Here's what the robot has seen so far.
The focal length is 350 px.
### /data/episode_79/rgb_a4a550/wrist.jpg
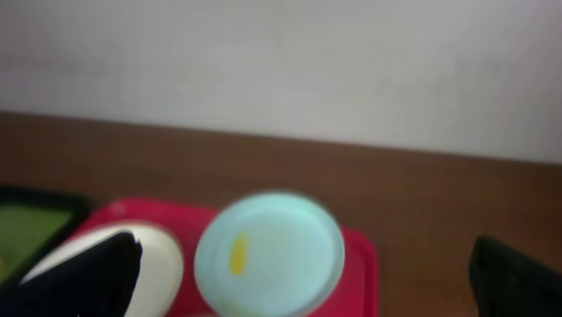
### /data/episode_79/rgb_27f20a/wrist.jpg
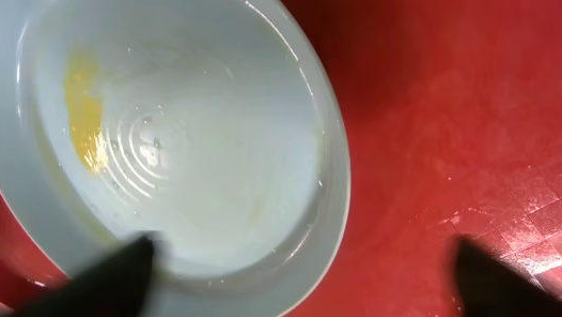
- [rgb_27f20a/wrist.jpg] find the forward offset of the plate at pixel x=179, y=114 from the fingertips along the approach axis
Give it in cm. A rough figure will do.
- approx. 7 cm
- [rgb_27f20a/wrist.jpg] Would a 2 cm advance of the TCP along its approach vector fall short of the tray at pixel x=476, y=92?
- yes
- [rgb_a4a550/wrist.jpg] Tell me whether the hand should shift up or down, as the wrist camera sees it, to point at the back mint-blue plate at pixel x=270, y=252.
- down
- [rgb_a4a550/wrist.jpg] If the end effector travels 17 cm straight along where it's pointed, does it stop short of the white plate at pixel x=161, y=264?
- yes
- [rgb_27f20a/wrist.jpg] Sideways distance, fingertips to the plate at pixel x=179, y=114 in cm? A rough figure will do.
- left: 6 cm
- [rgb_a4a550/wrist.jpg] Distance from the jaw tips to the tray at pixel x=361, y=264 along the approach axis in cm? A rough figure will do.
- approx. 26 cm
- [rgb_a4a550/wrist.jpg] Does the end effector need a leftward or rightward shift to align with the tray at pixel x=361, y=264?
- right
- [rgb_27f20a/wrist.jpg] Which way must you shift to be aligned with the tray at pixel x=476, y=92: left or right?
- right
